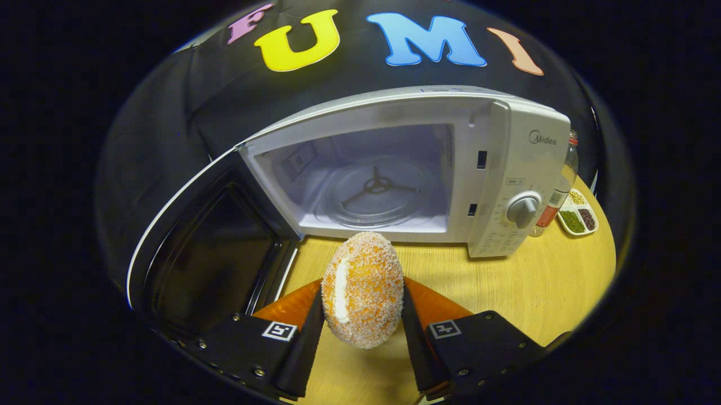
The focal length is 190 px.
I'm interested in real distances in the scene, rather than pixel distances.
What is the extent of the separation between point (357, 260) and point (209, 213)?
19.0cm

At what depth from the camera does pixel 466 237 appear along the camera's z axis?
22.9 centimetres

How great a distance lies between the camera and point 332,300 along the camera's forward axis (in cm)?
10.0

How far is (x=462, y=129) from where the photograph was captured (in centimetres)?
12.7

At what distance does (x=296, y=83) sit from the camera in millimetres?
421

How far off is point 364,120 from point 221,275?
262 millimetres

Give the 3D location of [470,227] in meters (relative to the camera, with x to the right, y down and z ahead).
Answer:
(0.150, 0.032, 0.214)

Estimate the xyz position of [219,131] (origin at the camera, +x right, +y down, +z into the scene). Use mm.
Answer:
(-574, -349, 496)

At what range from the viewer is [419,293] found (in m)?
0.108

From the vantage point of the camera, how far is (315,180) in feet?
1.353

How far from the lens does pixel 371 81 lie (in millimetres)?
408

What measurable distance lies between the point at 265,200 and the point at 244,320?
23.8 cm

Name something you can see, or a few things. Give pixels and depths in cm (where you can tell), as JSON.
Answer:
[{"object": "glass turntable", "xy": [374, 194]}, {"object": "small dish", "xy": [577, 212]}, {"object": "door", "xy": [208, 253]}, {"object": "food", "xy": [363, 288], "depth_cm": 10.1}, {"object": "table", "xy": [506, 292]}, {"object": "bottle", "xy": [557, 194]}]

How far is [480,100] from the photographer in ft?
0.320

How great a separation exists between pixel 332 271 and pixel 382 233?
16.3cm

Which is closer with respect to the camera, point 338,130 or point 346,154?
point 338,130

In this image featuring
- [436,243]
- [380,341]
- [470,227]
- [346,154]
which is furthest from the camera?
[346,154]

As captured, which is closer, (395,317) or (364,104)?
(395,317)
